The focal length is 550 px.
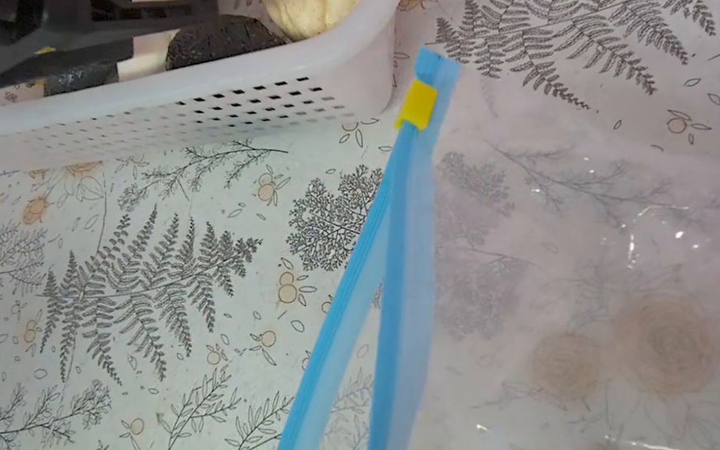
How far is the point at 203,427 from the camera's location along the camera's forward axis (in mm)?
287

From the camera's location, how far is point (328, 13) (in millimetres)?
287

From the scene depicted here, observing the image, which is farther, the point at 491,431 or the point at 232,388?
the point at 232,388

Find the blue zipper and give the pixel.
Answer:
(338, 335)

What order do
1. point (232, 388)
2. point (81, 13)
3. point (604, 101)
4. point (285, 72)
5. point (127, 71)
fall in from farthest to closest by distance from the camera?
1. point (127, 71)
2. point (232, 388)
3. point (604, 101)
4. point (285, 72)
5. point (81, 13)

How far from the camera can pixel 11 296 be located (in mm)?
367

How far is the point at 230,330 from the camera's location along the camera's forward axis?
29.9 cm

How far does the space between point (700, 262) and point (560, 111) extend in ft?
0.299

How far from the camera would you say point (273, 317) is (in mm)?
292

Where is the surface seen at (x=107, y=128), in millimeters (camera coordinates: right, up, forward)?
(-134, 48, 295)

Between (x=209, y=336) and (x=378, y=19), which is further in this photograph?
(x=209, y=336)

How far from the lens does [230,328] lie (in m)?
0.300

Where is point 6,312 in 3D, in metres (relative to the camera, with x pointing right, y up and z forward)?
(-0.231, -0.054, 0.364)

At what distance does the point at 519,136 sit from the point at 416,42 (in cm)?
8.3

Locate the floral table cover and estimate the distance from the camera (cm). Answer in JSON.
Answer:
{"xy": [17, 437], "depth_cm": 32.8}

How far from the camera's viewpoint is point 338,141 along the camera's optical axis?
0.313 metres

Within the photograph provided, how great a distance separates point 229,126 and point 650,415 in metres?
0.236

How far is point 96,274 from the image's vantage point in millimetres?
346

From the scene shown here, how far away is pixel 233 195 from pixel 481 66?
156mm
